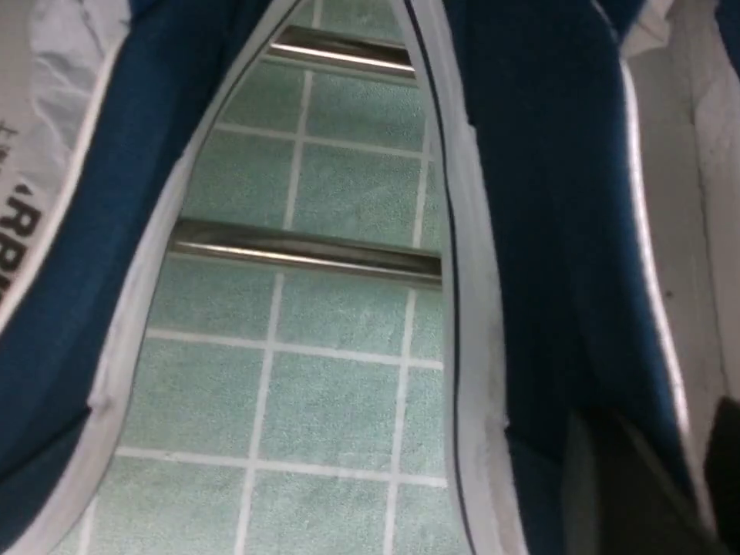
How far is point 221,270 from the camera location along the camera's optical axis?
0.821 feet

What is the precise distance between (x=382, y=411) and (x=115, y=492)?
9.1cm

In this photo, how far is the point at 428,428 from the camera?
241mm

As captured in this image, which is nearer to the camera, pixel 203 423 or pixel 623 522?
pixel 623 522

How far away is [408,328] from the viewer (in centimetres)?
25.0

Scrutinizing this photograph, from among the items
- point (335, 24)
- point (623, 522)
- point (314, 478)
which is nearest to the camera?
point (623, 522)

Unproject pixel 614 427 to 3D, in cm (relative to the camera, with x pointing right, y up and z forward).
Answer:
(3.7, -2.3, 10.4)

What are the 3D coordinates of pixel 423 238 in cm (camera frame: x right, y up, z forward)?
(2.0, 1.5, 25.9)

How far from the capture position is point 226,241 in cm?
25.2

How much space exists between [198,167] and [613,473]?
8.00 inches

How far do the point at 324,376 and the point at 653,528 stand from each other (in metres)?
0.169

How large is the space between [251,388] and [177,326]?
3.4 cm

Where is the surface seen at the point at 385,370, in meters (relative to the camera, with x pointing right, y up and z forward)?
(0.005, -0.033, 0.245)

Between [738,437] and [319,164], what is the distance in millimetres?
187

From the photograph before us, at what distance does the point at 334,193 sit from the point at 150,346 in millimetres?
85

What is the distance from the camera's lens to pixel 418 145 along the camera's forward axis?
0.268 meters

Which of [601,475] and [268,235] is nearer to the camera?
[601,475]

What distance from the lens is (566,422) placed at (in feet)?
0.360

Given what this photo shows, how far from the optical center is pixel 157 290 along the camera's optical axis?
0.808 feet

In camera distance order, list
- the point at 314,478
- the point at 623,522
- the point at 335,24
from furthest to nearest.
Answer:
the point at 335,24, the point at 314,478, the point at 623,522

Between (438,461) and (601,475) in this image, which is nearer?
(601,475)

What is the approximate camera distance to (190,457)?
0.233 meters

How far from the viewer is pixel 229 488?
9.11 inches
